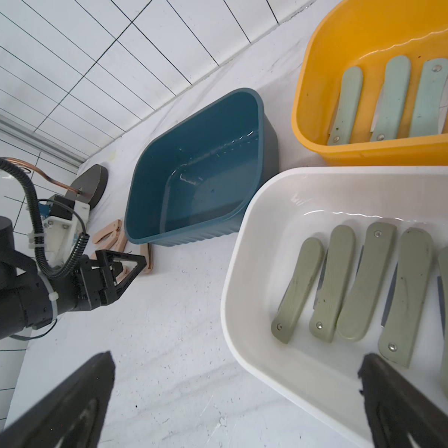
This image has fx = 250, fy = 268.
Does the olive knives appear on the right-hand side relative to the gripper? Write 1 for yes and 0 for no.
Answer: 1
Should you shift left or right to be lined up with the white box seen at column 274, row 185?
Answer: From what I can see, right.
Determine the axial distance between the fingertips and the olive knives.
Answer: 11 centimeters.
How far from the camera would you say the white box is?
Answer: Depth: 24 centimeters.
